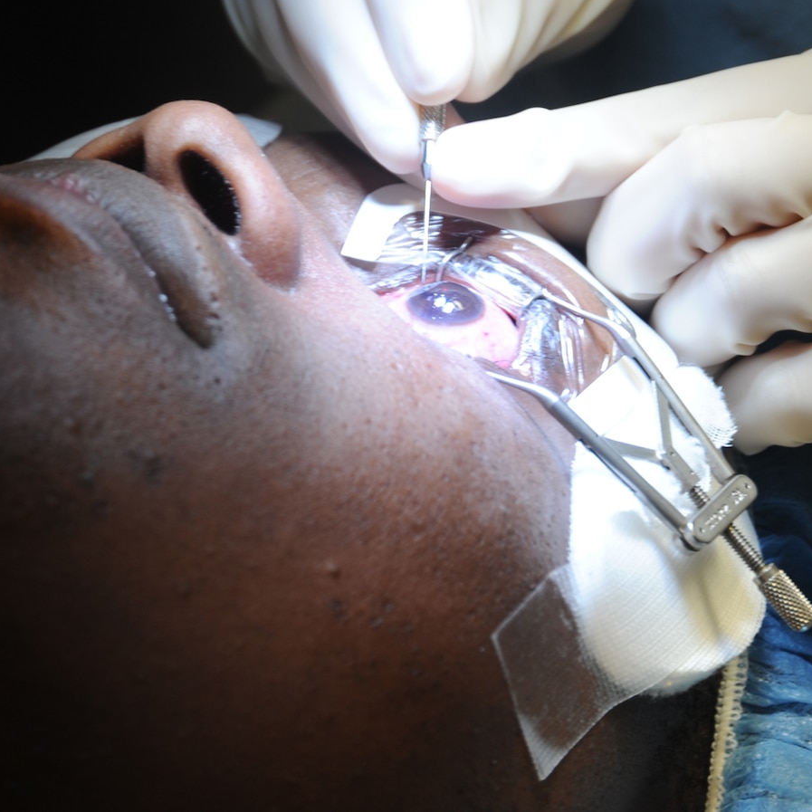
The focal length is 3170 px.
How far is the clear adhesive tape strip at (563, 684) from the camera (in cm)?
46.8
